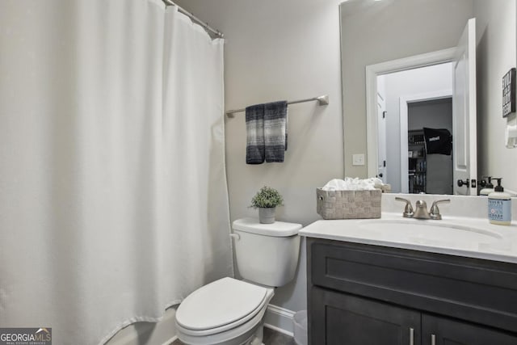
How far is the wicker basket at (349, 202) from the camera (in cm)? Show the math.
Edges: (316, 203), (381, 205)
True span: about 31.8 cm
Apparent span = sqrt((381 - 316)^2 + (205 - 203)^2) = 65 px
Focal length: about 250 px
Distance from the camera = focal length * true span / apparent span = 250 * 31.8 / 65 = 122.3 cm
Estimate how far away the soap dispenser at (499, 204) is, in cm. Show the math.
Edges: (499, 177), (499, 224)
True span: about 19.2 cm
Apparent span = 224 - 177 = 47 px
Distance from the camera = focal length * true span / apparent span = 250 * 19.2 / 47 = 102.1 cm
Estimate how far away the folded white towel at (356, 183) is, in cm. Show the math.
Edges: (325, 184), (383, 183)
True span: about 29.9 cm
Apparent span = sqrt((383 - 325)^2 + (184 - 183)^2) = 58 px
Distance from the camera = focal length * true span / apparent span = 250 * 29.9 / 58 = 128.9 cm
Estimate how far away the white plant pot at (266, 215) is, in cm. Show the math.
Edges: (258, 215), (275, 215)
True span: about 10.2 cm
Apparent span = 275 - 258 = 17 px
Distance from the camera = focal length * true span / apparent span = 250 * 10.2 / 17 = 150.0 cm
